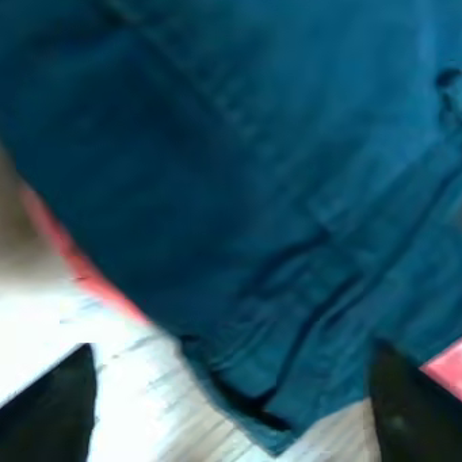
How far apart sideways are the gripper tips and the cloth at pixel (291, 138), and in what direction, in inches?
0.7 inches to the right
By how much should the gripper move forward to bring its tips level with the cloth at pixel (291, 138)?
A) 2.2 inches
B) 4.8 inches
A) 2.2 inches
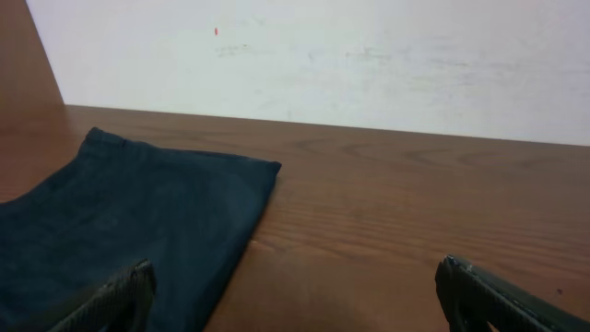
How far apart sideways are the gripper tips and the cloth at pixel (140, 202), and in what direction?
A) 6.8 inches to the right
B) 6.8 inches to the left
B) 6.8 inches to the left
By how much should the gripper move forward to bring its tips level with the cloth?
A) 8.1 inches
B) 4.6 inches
A) 8.1 inches
